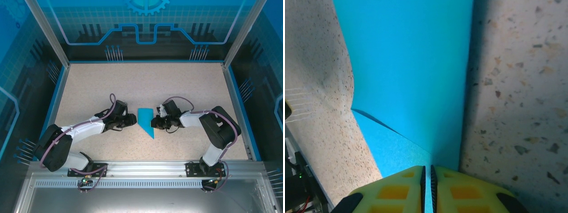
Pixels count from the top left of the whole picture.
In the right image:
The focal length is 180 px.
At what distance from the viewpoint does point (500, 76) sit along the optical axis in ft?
0.204

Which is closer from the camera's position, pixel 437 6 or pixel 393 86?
pixel 437 6

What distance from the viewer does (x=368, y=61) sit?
4.56 inches

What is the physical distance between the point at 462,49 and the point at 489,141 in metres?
0.037

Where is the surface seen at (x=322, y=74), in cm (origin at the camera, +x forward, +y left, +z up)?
(19.9, 11.8, 3.6)

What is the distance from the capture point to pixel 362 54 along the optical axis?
0.120m

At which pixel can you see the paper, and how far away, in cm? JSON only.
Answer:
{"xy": [412, 65], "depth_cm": 8.8}

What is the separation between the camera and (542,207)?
2.39 inches

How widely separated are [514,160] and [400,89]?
0.214 feet

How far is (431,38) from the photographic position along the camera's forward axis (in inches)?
2.99

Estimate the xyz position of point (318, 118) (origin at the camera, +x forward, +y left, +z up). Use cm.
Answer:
(24.9, 15.3, -1.7)

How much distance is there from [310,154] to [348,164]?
0.705ft

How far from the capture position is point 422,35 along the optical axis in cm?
7.9

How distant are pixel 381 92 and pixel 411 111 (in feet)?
0.098

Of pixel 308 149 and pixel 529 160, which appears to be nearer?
pixel 529 160

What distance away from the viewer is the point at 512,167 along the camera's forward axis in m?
0.065

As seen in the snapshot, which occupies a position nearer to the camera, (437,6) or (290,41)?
(437,6)

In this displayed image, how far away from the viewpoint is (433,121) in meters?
0.086
